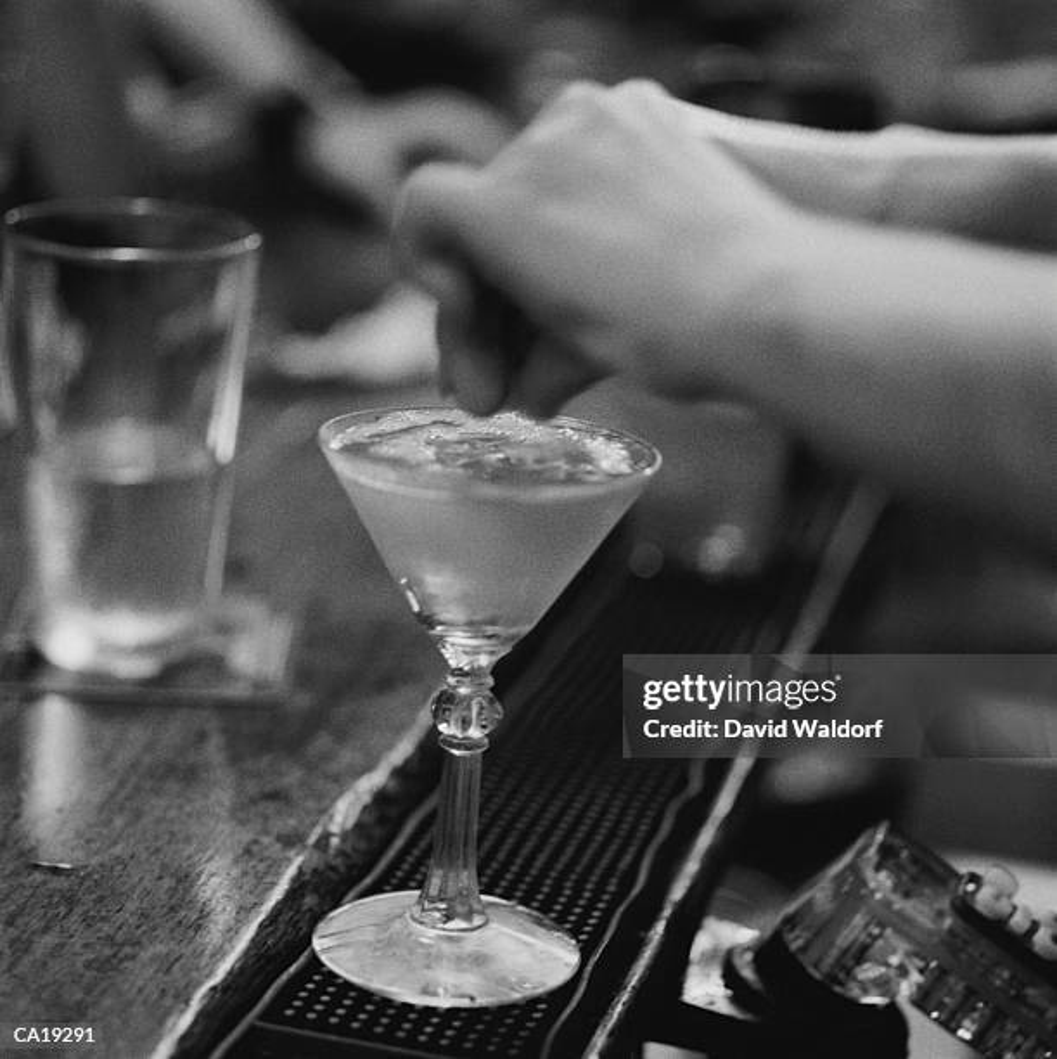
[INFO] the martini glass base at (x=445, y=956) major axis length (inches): 2.8
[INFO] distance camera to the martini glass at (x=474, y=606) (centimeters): 77.7
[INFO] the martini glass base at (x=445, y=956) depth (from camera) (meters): 0.789
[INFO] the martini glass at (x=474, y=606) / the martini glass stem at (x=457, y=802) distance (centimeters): 5.7
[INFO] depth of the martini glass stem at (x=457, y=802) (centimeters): 79.5
